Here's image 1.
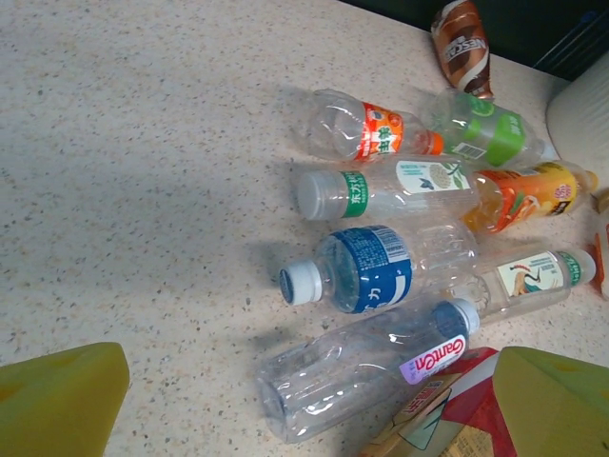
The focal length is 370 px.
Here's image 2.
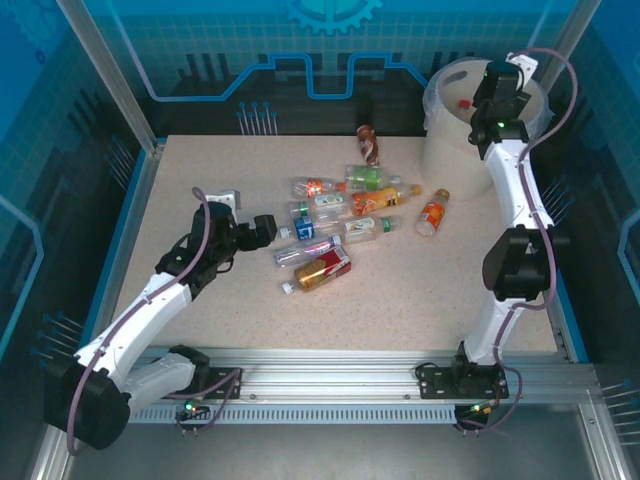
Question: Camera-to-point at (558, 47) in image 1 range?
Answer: Its depth is about 577 mm.

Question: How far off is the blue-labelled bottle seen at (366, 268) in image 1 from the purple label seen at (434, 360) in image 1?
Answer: About 80 mm, straight-line.

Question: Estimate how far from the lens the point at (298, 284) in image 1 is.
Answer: That's 252 mm.

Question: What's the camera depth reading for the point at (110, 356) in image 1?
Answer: I'd estimate 87 mm.

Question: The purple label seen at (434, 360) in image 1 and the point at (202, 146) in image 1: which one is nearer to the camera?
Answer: The purple label seen at (434, 360) in image 1 is closer.

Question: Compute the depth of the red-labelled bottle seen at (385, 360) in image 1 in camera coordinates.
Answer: I'd estimate 244 mm.

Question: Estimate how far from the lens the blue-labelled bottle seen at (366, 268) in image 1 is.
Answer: That's 254 mm.

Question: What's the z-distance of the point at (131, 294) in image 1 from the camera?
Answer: The camera is 254 mm from the point at (131, 294) in image 1.

